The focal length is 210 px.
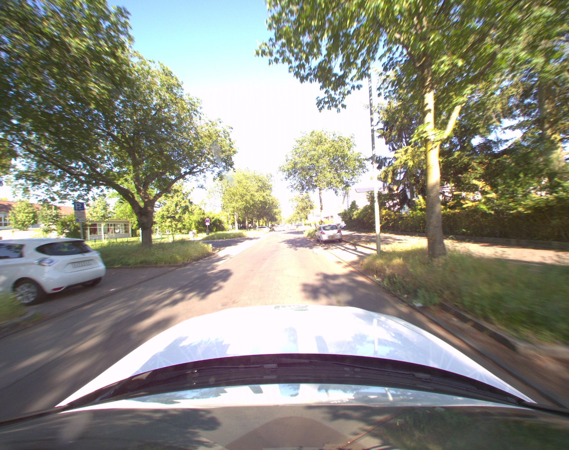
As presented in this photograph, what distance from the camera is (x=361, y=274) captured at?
6.46 m

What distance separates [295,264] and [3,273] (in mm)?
7679

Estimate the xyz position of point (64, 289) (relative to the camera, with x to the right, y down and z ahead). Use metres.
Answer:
(-5.60, 1.63, 5.32)

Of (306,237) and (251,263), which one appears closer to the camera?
(251,263)

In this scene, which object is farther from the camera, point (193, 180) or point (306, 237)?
point (306, 237)

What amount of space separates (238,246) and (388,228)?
1378 cm

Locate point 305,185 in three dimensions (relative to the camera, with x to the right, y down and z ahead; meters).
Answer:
(1.84, -4.12, 23.65)

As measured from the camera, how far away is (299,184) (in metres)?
22.1

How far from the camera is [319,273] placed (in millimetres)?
6603

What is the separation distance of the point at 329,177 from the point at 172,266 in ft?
47.3

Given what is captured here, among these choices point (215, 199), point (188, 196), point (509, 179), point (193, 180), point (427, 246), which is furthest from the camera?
point (188, 196)

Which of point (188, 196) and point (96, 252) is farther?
point (188, 196)

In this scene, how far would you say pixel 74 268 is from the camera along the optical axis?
5.53 metres

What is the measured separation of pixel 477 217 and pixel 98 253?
16.0 m

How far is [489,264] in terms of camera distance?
166 inches

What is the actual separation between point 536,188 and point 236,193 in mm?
27105

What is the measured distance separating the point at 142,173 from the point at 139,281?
16.3 feet

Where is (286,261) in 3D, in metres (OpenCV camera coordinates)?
(-0.07, 1.55, 8.82)

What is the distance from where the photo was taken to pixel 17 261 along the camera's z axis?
505 centimetres

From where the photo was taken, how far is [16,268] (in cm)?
503

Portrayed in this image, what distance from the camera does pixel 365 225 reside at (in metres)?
26.0

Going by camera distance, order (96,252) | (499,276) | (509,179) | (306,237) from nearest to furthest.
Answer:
(499,276), (96,252), (509,179), (306,237)

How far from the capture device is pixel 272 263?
27.6ft
